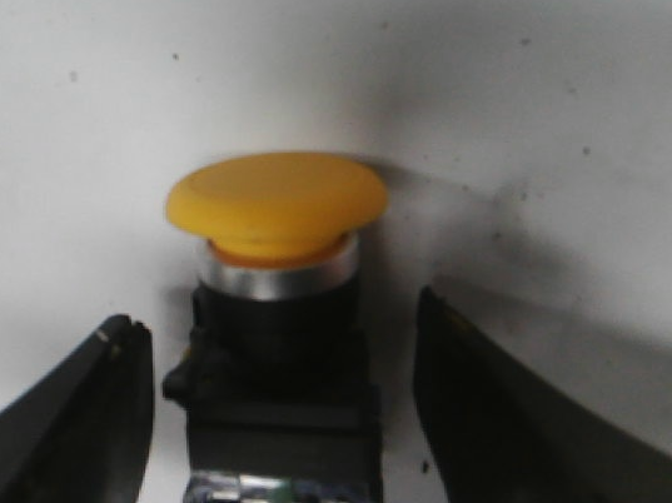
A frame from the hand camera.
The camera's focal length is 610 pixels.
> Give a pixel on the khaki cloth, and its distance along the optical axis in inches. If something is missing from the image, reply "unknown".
unknown
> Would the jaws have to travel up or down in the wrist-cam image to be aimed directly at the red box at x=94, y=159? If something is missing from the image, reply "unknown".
unknown
> distance from camera to the button at x=279, y=279? If something is missing from the image, reply "unknown".
4.0 inches
